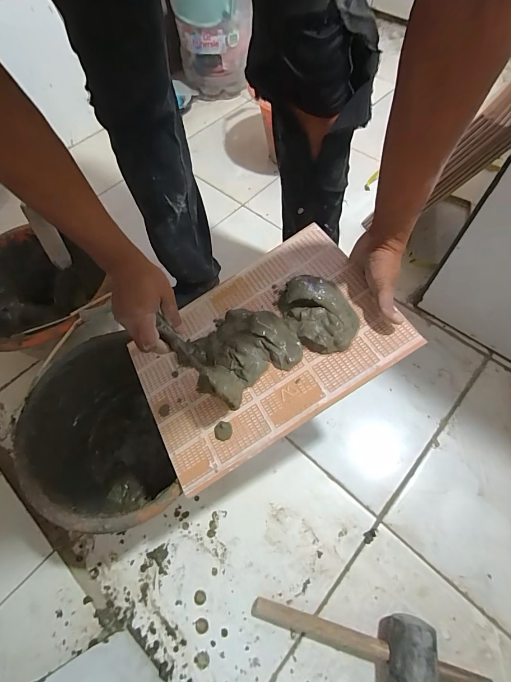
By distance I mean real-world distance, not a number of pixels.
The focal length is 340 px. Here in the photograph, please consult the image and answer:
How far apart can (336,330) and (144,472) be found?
0.39 metres

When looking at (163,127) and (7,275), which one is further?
(7,275)

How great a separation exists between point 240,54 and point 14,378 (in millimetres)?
1154

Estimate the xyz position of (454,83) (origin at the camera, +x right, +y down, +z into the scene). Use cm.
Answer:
(16.2, -20.9, 27.6)

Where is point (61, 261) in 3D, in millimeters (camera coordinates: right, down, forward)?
(-360, -147, 631)

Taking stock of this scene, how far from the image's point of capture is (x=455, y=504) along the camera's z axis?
0.58 metres

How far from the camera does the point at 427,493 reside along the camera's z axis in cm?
59.2

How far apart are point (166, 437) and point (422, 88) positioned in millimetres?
463

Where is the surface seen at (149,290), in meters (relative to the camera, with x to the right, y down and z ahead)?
(-0.127, -0.061, 0.408)

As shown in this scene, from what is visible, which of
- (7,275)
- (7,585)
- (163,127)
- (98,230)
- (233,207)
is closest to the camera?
(98,230)

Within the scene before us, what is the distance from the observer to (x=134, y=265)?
0.40 m

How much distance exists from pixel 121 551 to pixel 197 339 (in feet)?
1.25

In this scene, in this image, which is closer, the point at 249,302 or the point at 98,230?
the point at 98,230

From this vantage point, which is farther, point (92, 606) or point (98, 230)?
point (92, 606)

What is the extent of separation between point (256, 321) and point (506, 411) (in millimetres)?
537

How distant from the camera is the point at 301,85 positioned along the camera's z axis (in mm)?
418

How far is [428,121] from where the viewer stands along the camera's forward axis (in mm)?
313

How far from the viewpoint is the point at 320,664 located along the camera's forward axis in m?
0.48

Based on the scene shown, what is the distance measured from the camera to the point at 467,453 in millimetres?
615

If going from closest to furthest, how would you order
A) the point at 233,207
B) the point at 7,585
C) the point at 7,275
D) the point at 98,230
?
1. the point at 98,230
2. the point at 7,585
3. the point at 7,275
4. the point at 233,207

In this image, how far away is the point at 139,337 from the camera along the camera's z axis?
41.0cm

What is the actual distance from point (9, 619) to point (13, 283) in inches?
22.72

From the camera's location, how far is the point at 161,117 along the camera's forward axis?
0.47 metres
